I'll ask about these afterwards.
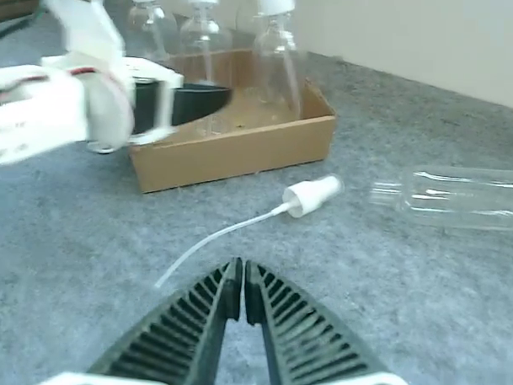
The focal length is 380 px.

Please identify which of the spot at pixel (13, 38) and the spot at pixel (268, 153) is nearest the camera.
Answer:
spot at pixel (268, 153)
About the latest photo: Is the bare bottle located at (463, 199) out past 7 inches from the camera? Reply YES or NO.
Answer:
YES
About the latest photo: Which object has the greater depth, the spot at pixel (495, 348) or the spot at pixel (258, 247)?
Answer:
spot at pixel (258, 247)
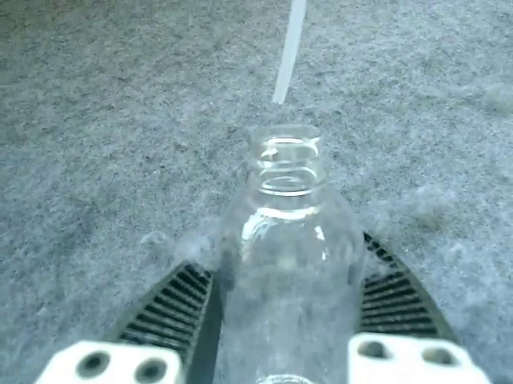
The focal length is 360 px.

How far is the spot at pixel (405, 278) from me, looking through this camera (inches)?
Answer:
3.9
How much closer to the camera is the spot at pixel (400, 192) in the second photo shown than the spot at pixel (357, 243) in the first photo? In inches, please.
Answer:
1.8
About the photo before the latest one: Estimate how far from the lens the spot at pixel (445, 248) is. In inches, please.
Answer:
9.5
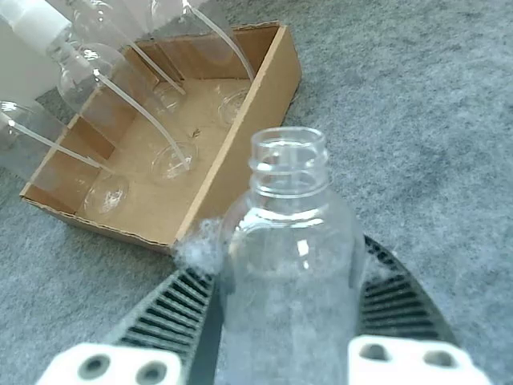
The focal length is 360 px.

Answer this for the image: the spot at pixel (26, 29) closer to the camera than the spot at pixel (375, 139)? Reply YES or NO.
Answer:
YES
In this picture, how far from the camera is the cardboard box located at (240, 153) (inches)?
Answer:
7.9
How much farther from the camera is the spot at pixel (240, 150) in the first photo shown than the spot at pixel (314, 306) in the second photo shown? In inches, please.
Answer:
6.8
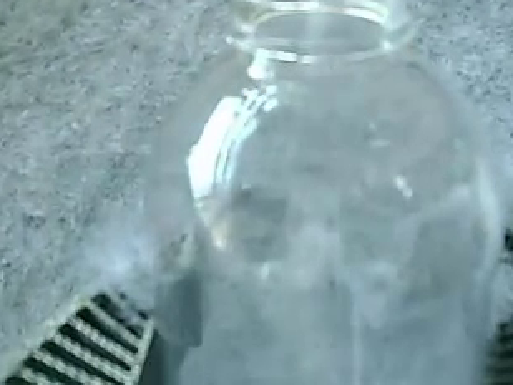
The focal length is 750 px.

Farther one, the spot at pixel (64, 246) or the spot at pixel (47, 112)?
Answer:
spot at pixel (47, 112)
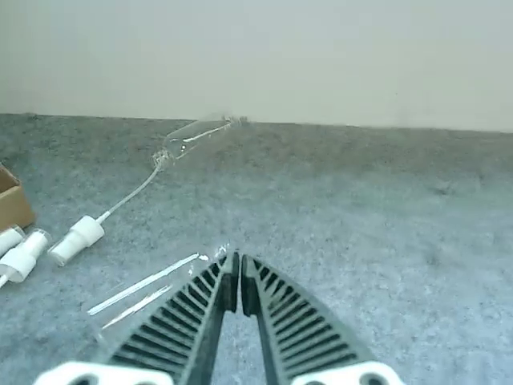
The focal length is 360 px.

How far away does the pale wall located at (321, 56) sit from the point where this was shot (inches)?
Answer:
16.6
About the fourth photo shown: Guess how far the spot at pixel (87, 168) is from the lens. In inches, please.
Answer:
10.1
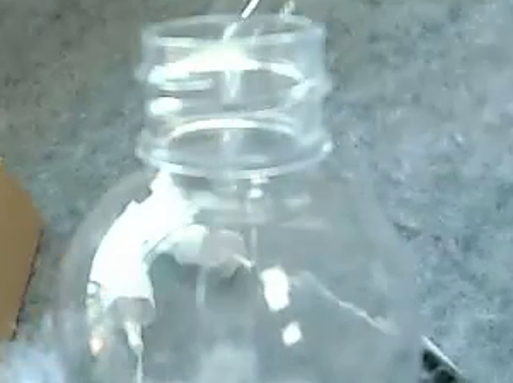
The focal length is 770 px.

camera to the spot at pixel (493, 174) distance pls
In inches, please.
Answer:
10.8
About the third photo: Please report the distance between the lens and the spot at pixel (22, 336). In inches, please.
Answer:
9.3
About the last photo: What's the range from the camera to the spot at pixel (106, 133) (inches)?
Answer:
13.2
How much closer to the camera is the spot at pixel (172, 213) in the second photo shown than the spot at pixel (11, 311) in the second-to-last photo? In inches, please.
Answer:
2.6
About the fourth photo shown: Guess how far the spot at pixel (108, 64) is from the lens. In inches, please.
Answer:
11.3
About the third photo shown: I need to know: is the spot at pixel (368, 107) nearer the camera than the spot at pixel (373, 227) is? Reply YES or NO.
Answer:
NO
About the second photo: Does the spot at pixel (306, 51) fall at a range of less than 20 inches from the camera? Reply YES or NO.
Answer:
YES
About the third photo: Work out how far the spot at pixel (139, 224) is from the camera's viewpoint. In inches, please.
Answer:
9.6
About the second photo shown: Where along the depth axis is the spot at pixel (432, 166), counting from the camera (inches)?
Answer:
8.3
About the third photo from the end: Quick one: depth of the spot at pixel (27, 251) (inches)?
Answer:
9.5
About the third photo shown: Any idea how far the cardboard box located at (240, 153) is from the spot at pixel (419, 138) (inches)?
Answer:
3.8
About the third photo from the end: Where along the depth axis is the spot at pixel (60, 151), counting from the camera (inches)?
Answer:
10.4
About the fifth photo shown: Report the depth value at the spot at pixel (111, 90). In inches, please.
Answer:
17.5
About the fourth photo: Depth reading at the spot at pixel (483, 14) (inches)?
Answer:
10.3
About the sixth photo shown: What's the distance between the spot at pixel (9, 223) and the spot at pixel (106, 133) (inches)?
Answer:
2.9
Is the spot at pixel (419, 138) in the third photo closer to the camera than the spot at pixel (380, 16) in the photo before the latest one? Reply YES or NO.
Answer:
YES
